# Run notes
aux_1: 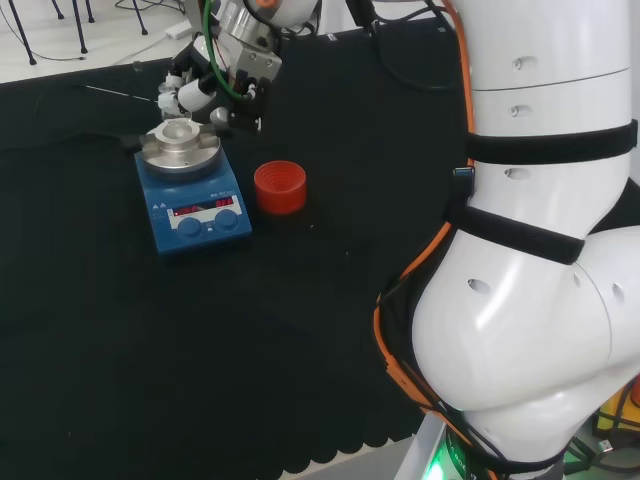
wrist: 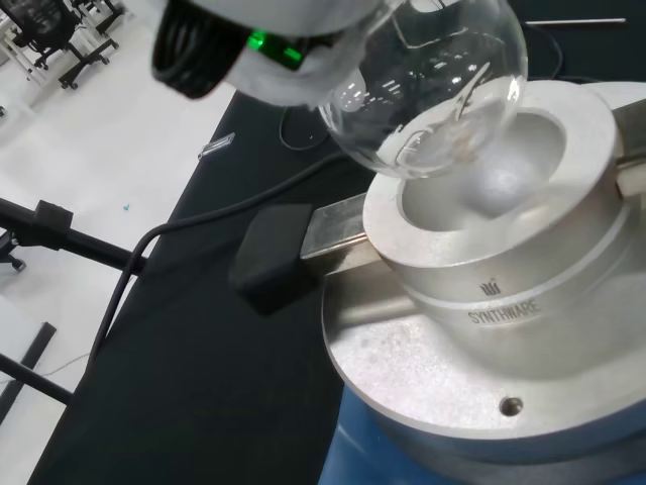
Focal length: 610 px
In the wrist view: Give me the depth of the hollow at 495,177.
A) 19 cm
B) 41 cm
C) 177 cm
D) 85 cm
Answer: A
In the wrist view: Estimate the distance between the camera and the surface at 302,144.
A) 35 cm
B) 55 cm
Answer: B
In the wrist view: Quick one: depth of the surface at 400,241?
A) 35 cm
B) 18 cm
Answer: B
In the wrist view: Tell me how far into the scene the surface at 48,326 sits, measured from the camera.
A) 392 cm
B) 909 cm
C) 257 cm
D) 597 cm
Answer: C
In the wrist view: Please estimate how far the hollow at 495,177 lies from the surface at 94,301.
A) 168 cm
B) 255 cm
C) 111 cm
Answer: B
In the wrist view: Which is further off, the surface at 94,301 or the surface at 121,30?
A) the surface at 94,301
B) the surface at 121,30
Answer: B
